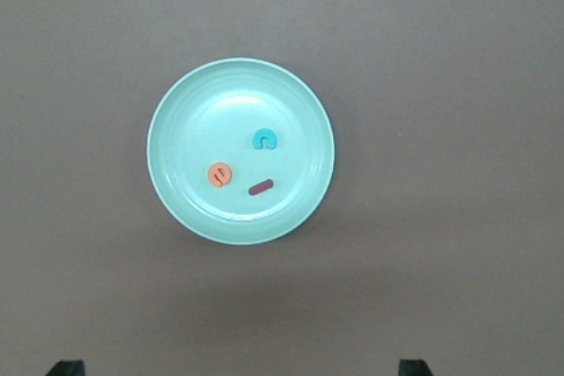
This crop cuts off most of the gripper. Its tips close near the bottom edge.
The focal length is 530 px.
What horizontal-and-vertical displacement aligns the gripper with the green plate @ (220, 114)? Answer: Left 5.1 cm, up 8.8 cm
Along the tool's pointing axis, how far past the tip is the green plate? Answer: ~41.4 cm
